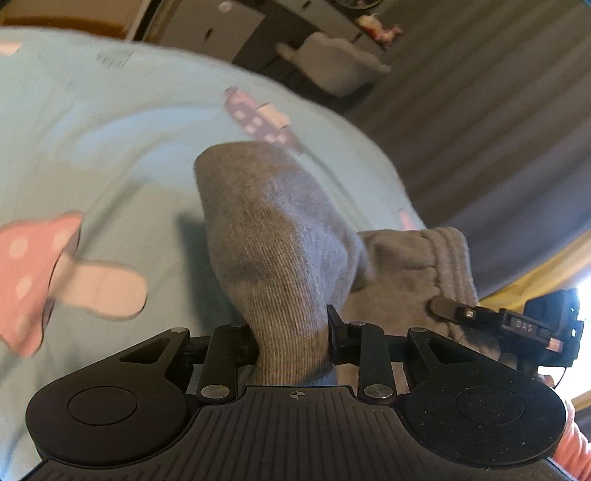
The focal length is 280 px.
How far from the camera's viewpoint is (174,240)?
204 mm

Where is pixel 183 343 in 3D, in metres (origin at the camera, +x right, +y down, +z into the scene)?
(-0.039, 0.033, 0.086)

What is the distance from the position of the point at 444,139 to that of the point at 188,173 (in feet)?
4.31

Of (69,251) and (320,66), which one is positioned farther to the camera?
(320,66)

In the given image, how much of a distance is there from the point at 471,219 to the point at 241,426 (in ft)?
4.25

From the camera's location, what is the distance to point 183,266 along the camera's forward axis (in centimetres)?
19.8

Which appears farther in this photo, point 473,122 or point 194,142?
point 473,122

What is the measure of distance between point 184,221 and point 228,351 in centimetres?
16.2

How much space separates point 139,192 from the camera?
20.1 centimetres

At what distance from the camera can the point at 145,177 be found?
212 mm

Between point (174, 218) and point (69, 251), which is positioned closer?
point (69, 251)

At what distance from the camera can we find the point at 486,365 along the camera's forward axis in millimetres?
62

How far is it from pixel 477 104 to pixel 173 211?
141.8cm

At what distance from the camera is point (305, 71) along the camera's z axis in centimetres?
119.4

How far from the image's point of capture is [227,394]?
6.1cm

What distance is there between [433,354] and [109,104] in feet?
1.10

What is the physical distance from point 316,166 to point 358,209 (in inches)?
3.90

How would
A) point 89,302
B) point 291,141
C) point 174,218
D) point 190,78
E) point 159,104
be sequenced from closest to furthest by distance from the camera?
point 89,302
point 174,218
point 159,104
point 190,78
point 291,141

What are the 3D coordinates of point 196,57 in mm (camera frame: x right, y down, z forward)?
(-166, -313, 362)

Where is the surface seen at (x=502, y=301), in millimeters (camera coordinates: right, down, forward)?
(920, 242, 975)

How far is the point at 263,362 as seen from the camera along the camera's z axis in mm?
98

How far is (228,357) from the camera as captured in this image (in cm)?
8.0

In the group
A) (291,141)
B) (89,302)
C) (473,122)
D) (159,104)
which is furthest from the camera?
(473,122)
